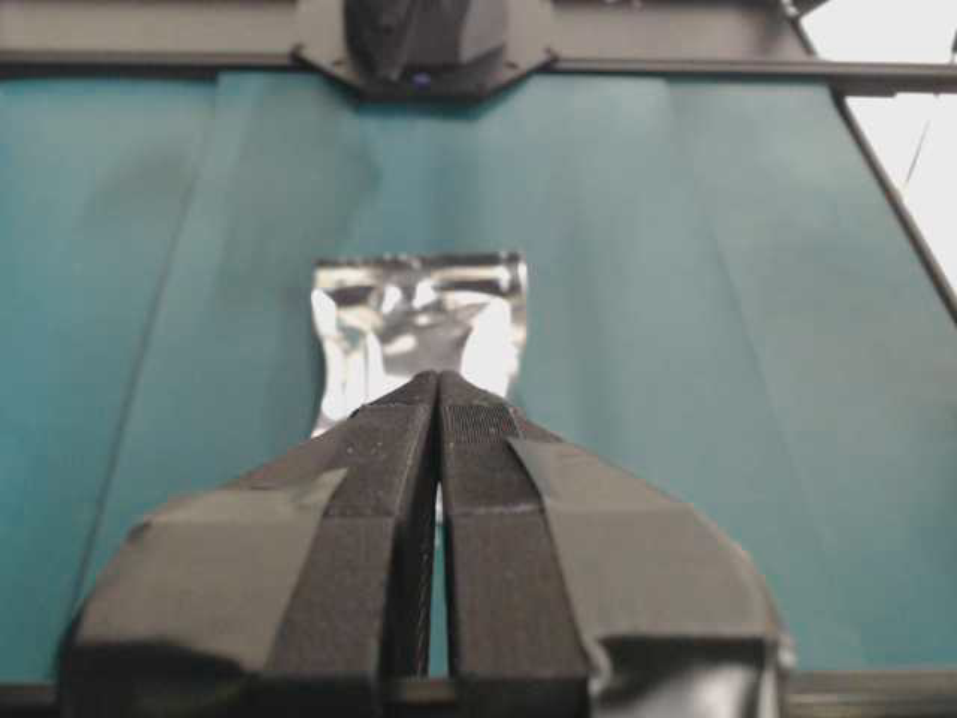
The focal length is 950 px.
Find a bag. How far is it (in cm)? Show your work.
Position in the image: (419, 322)
Opposite edges: (320, 346), (525, 338)
Apparent size = √((525 - 320)² + (346 - 338)²) = 205 px
Physical size ≈ 12.0 cm
Depth = focal length · physical size / apparent size = 950 · 12.0 / 205 = 55.6 cm
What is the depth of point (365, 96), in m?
0.76
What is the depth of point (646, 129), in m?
0.75
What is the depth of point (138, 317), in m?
0.57
